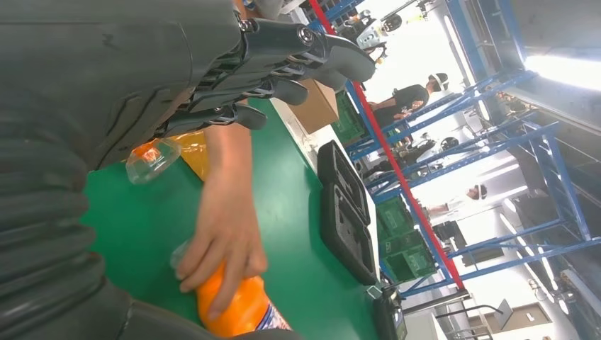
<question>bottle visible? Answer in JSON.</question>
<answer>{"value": true}</answer>
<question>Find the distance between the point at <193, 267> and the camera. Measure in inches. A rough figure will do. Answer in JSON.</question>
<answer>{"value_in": 14}</answer>
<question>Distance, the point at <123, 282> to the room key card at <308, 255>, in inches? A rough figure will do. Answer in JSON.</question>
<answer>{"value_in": null}</answer>
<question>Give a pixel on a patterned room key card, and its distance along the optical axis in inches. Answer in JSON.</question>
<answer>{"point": null, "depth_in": null}</answer>
